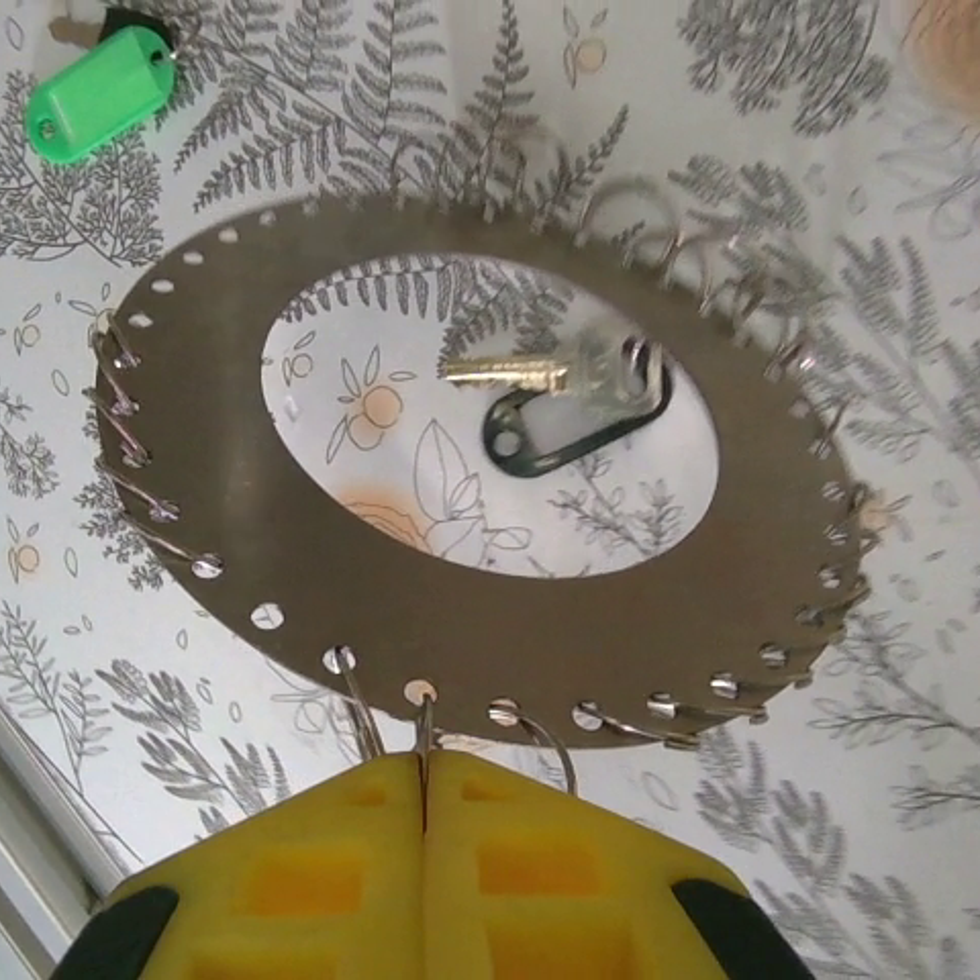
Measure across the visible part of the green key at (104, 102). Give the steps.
True size ≈ 2.1 cm
Edge pixels: (78, 62), (123, 130)
Size in pixels = √((123 - 78)² + (130 - 62)²) = 82 px
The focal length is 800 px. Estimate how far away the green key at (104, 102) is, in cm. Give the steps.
Depth = focal length × true size / size in pixels = 800 × 2.1 / 82 = 20.5 cm
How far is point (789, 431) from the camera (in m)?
0.181
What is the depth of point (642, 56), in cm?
19.1
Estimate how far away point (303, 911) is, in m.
0.072
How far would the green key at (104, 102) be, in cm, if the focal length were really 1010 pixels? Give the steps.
Depth = focal length × true size / size in pixels = 1010 × 2.1 / 82 = 25.9 cm
